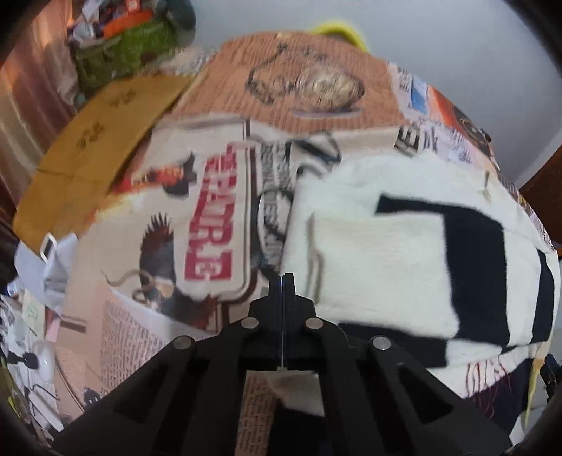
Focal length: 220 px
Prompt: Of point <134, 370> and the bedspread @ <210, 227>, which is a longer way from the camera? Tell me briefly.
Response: Of point <134, 370> and the bedspread @ <210, 227>, the one farther from the camera is the bedspread @ <210, 227>.

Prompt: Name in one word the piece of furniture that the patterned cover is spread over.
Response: Bed

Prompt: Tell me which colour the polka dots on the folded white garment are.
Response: It has dark bands, not polka dots.

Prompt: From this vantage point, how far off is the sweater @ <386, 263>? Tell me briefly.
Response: The distance between the lens and the sweater @ <386, 263> is 13.9 centimeters.

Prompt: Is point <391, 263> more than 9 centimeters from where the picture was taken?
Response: yep

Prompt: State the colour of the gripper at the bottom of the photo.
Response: Black

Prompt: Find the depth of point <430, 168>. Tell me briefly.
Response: The z-distance from the camera to point <430, 168> is 20.8 centimeters.

